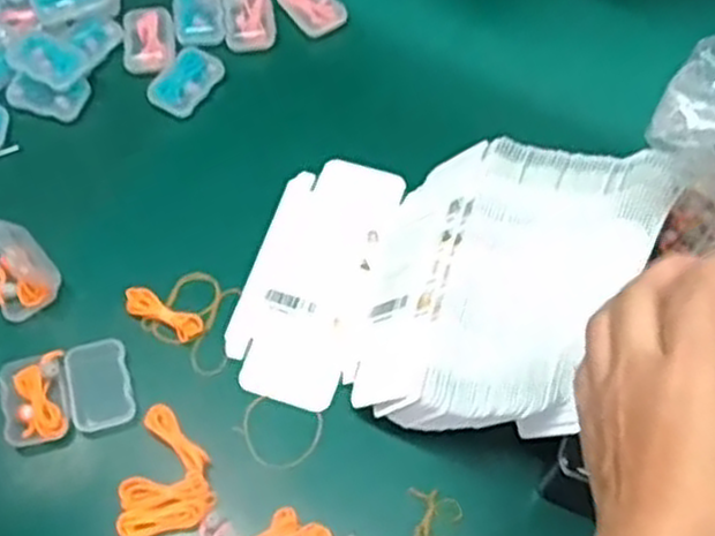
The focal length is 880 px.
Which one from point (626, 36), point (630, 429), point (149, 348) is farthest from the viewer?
point (626, 36)

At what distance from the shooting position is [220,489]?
50.8cm

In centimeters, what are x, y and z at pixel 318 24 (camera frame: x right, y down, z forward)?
(-3.0, -18.4, 68.5)

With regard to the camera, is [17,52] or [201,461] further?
[17,52]

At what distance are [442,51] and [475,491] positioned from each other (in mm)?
336

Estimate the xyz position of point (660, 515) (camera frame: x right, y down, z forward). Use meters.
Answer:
(0.107, 0.088, 0.315)

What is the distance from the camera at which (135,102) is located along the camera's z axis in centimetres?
64.5

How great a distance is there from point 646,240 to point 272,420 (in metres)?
0.243

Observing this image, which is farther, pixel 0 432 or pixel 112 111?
pixel 112 111

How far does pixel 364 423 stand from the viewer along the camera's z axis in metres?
0.525

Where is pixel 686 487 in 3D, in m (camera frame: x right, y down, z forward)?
(0.116, 0.078, 0.314)

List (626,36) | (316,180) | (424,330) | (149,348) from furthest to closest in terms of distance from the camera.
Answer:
1. (626,36)
2. (316,180)
3. (149,348)
4. (424,330)

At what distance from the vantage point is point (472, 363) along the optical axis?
470mm

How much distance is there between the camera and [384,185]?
0.618 m

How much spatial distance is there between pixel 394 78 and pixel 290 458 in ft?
0.979

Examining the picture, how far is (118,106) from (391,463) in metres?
0.329

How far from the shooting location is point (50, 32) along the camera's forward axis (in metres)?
0.656

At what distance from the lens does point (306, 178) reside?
614 mm

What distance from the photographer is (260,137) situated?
25.33 inches

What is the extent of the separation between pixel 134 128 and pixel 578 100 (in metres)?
0.326

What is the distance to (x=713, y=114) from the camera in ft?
1.396

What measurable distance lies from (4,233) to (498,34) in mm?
392

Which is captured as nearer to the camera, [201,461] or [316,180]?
[201,461]
